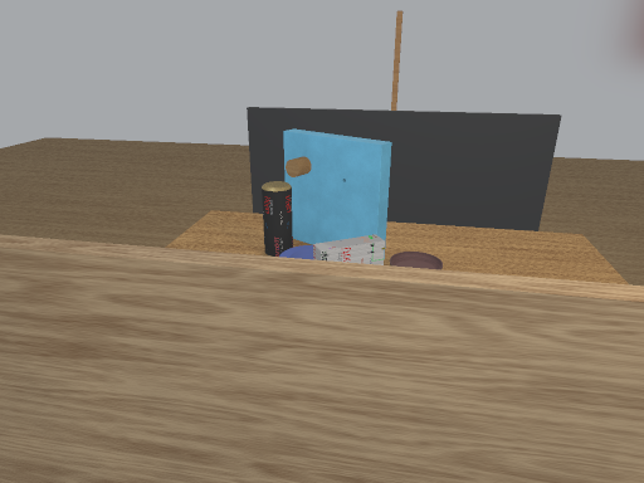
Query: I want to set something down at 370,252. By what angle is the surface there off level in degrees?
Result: 90
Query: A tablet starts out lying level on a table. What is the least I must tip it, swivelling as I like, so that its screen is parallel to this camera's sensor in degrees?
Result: 67
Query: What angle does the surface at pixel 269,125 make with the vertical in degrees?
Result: 0
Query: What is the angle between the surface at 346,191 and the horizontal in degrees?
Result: 90
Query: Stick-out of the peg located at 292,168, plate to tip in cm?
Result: 3.5
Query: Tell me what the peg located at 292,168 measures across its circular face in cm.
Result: 3.2
